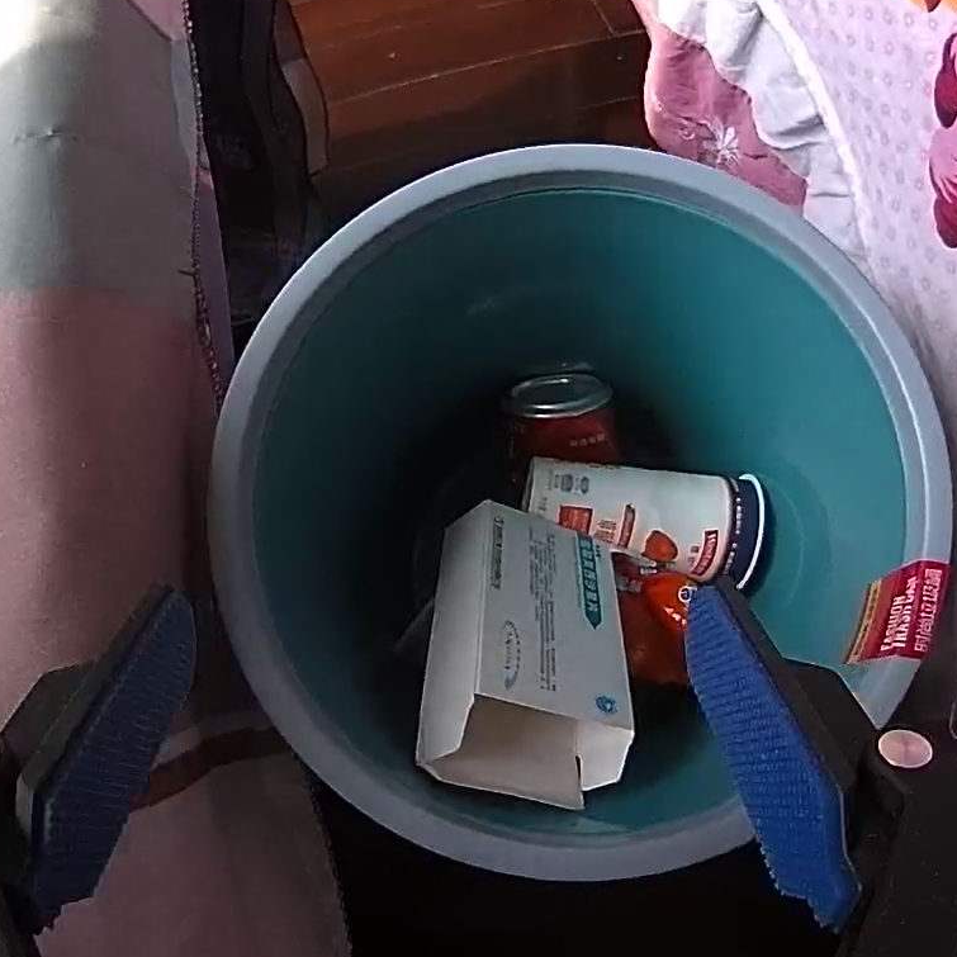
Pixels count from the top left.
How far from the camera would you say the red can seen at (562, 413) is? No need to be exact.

about 15 inches

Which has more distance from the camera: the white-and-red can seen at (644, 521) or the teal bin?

the white-and-red can

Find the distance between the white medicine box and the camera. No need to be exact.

about 10 inches

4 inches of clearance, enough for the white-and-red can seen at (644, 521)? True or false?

true

